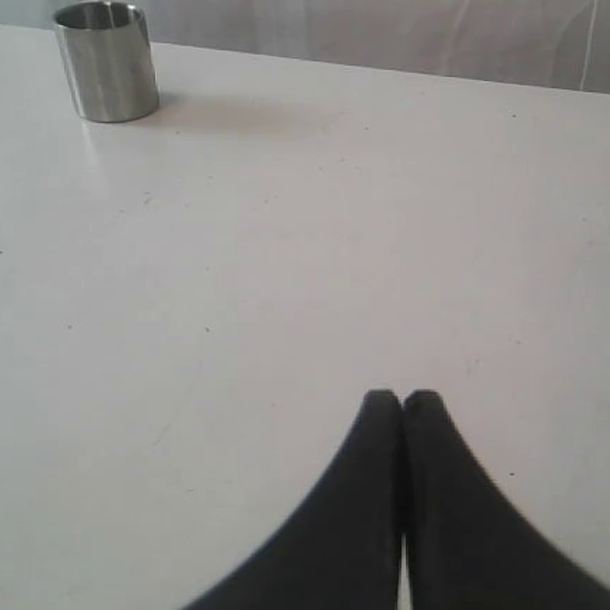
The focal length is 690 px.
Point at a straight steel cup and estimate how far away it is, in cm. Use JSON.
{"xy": [108, 59], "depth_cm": 56.8}
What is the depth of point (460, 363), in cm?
38.0
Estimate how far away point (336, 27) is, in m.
0.81
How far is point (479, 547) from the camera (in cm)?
7.2
